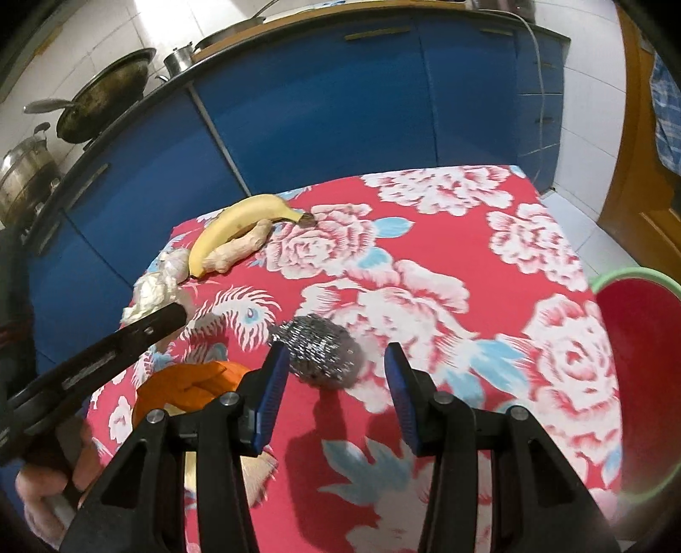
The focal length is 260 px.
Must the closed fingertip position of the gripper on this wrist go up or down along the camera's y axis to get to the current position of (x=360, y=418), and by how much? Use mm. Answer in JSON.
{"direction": "down", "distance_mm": 49}

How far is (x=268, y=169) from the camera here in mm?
478

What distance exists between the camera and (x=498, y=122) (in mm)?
567

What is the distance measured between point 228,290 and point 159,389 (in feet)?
0.416

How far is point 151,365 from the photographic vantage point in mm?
222

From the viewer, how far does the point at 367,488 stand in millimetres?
116

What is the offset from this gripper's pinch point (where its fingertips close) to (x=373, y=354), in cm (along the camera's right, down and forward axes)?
(2.2, 1.3, 4.2)

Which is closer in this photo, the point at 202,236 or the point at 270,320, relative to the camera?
the point at 270,320

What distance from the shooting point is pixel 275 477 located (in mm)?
132

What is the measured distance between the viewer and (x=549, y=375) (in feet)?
0.395

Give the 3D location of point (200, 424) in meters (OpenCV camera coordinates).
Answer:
(-0.042, 0.043, 0.062)

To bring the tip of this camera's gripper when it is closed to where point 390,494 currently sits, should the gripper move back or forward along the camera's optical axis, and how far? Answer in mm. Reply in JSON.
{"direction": "back", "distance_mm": 18}

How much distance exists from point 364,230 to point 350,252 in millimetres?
31

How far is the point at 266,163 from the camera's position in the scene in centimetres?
46.8

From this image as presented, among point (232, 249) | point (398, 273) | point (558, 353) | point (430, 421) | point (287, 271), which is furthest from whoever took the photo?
point (232, 249)

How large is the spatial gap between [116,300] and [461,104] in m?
1.016

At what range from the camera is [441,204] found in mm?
246

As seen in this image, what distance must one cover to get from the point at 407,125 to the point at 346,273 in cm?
47.8

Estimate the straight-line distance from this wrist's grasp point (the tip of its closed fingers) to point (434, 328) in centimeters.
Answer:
7.7

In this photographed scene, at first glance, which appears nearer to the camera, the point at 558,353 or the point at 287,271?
the point at 558,353

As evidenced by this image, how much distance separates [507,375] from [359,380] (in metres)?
0.098

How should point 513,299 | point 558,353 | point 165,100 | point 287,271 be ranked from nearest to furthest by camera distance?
1. point 558,353
2. point 513,299
3. point 287,271
4. point 165,100

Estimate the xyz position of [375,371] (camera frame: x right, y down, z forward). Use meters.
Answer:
(0.024, 0.059, 0.164)

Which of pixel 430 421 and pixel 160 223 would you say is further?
pixel 160 223

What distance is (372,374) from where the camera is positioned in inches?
6.42

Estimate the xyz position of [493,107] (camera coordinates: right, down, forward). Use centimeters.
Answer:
(44.1, -49.8, 52.4)

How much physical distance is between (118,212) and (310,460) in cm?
56.7
